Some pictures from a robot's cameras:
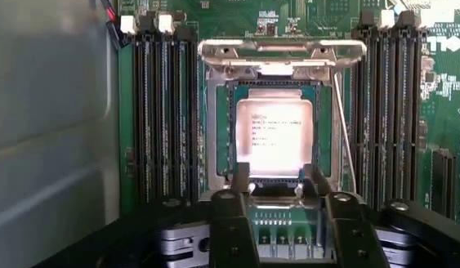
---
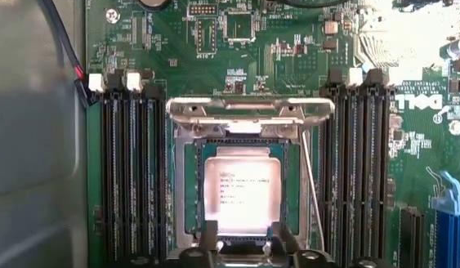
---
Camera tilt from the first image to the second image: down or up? Up.
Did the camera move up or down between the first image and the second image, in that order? Up.
